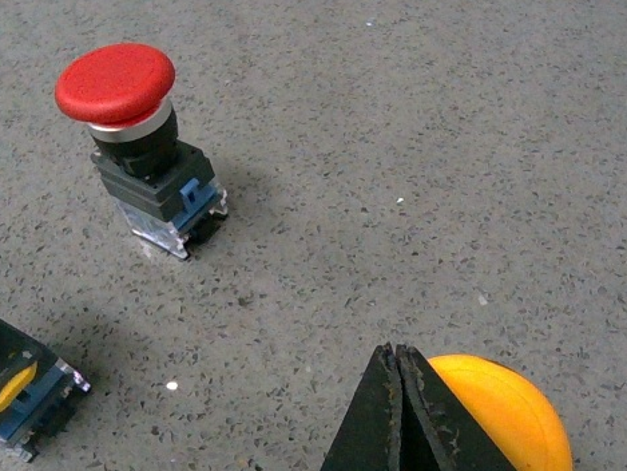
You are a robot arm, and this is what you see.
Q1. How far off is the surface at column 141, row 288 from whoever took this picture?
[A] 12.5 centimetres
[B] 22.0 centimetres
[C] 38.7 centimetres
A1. [B]

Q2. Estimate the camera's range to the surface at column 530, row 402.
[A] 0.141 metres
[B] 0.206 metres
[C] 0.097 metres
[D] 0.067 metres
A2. [C]

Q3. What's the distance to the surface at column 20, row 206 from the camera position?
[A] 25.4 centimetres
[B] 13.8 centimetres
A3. [A]

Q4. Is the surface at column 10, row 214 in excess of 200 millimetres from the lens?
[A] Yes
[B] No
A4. [A]

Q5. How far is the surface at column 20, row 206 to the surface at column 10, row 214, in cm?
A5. 0.6 centimetres

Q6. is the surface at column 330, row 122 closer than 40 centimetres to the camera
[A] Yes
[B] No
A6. [A]

